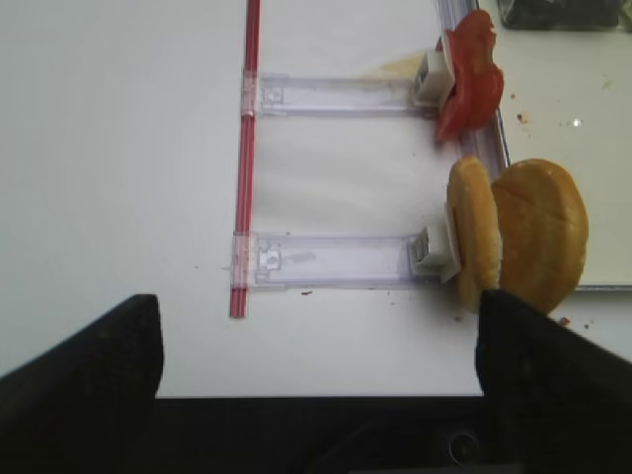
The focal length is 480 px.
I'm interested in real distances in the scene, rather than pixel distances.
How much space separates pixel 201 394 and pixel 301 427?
2.55 inches

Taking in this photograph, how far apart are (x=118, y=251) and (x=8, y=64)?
0.188 meters

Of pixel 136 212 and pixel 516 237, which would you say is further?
pixel 136 212

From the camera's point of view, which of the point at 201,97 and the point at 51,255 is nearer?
the point at 51,255

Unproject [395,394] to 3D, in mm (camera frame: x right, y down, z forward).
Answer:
(48, 111, 300)

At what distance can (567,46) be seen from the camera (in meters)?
0.409

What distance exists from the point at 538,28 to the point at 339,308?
0.295 meters

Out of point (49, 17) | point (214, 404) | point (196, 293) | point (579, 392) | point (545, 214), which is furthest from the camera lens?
point (49, 17)

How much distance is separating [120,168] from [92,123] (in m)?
0.045

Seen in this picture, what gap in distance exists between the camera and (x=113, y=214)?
13.23 inches

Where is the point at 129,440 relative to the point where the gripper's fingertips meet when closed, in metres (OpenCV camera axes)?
(-0.040, 0.020, -0.018)

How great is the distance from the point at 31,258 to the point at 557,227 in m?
0.320

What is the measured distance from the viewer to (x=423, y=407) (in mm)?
301

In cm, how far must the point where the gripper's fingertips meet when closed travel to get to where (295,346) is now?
19.6

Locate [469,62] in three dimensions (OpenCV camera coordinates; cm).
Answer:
(10.7, -10.7, 34.4)

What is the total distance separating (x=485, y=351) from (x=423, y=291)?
0.214 meters

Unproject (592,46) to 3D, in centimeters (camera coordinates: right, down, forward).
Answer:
(23.2, -14.1, 41.0)

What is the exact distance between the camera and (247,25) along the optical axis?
408mm

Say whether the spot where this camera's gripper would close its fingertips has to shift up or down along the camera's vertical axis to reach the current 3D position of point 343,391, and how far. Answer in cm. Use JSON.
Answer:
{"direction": "down", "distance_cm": 8.1}

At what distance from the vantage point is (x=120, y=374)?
9.8 cm

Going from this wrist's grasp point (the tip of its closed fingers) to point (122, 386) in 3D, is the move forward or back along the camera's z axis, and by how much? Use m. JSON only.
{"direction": "back", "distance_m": 0.023}

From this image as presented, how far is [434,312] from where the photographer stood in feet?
1.050

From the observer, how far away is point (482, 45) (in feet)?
1.126

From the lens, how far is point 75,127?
362 mm

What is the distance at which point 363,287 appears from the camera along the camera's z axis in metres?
0.324

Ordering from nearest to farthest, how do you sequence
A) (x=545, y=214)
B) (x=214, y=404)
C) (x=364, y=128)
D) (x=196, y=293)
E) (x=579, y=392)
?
(x=579, y=392), (x=545, y=214), (x=214, y=404), (x=196, y=293), (x=364, y=128)

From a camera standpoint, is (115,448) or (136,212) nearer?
(115,448)
